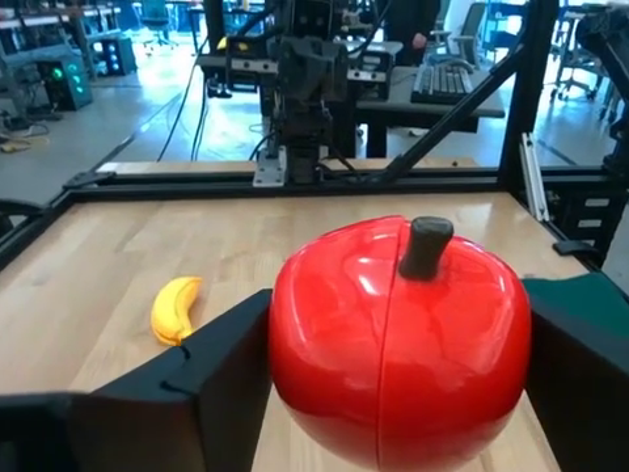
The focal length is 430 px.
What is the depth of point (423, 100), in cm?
102.1
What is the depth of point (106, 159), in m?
3.169
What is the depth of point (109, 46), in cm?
501.4
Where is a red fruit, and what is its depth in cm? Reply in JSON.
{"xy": [401, 314], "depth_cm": 7.7}
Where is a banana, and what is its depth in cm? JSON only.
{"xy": [177, 295], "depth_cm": 42.7}
